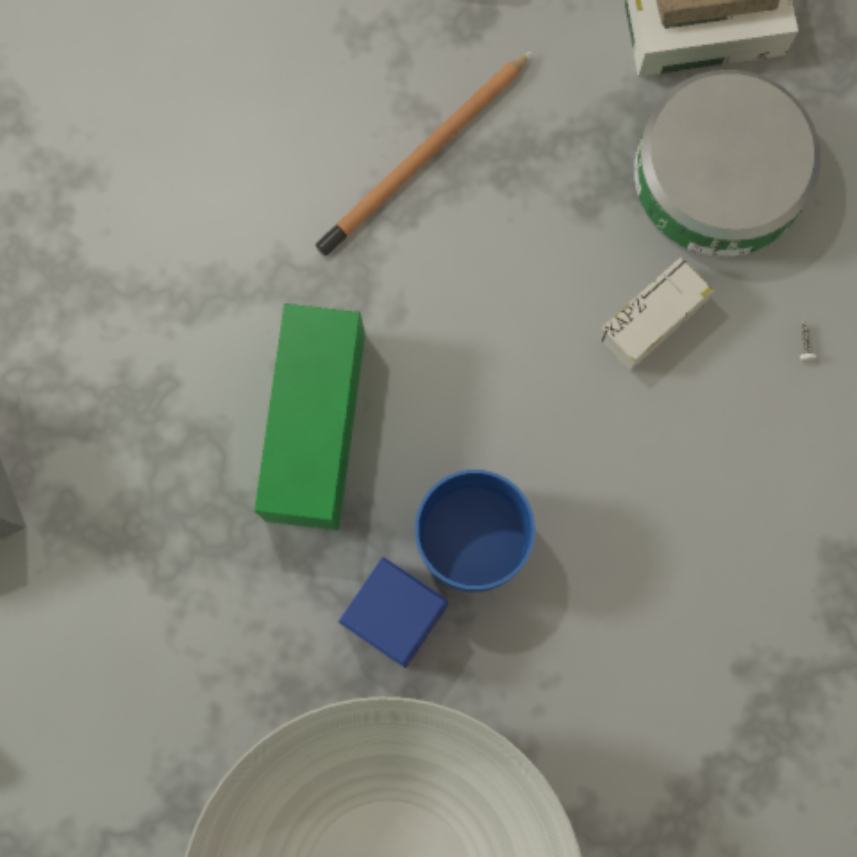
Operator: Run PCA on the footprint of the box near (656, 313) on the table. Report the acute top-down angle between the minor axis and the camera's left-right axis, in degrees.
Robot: 53 degrees
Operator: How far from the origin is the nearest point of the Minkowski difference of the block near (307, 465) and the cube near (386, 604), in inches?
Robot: 1 inch
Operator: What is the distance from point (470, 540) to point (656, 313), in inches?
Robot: 5 inches
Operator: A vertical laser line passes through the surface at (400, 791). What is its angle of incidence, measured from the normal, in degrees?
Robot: 35 degrees
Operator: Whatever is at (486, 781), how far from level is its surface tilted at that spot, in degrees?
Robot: 46 degrees
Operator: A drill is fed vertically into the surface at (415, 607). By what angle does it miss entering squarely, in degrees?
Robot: 0 degrees
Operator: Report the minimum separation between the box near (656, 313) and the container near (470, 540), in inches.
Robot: 3 inches
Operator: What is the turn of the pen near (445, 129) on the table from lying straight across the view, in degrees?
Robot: 45 degrees
